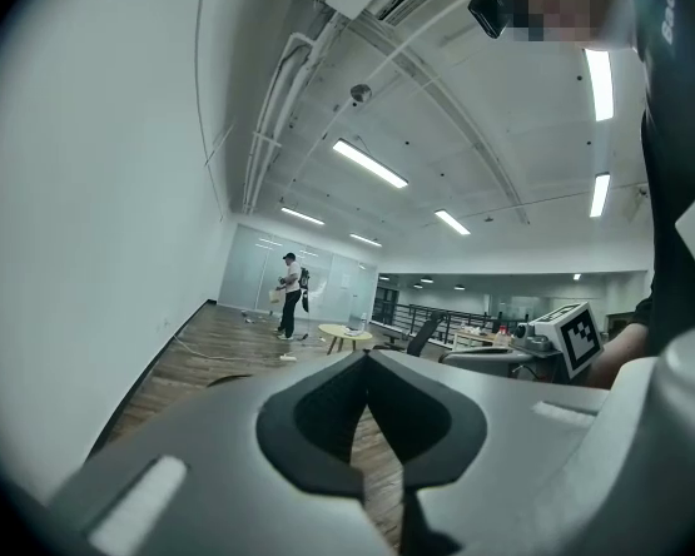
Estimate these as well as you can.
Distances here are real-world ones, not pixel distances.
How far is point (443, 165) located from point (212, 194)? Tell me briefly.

About 3.72 meters.

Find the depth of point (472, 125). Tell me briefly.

Estimated at 1.51 meters.

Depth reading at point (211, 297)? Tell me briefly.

Roughly 4.48 meters.

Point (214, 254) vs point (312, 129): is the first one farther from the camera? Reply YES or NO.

YES.

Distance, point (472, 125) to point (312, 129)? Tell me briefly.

roughly 2.48 meters

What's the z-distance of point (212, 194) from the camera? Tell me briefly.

2.23 meters, roughly.

